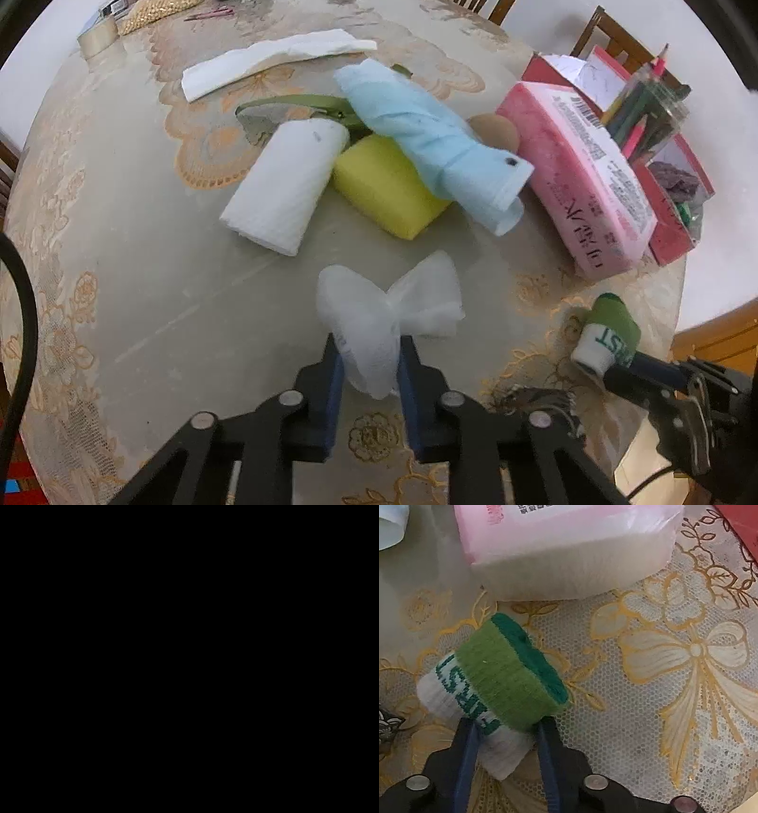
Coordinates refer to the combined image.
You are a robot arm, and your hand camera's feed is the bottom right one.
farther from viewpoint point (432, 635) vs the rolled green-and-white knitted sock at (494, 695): point (432, 635)
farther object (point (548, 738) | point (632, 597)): point (632, 597)
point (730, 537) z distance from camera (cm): 16.4
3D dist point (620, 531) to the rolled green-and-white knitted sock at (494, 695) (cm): 8.1
